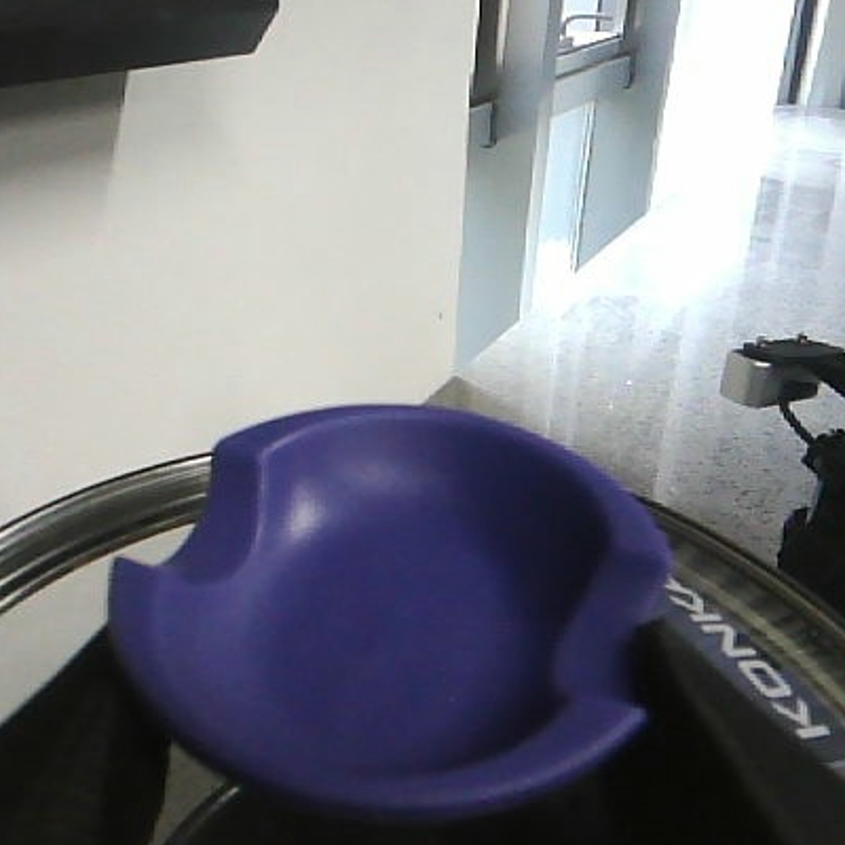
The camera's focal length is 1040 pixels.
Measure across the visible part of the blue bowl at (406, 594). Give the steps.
Physical size ≈ 5.5 cm
Opposite edges: (114, 564), (627, 650)
Size in pixels = √((627 - 114)² + (650 - 564)²) = 520 px
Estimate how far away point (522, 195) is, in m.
1.644
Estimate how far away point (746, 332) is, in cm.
97.3
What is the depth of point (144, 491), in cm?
19.5
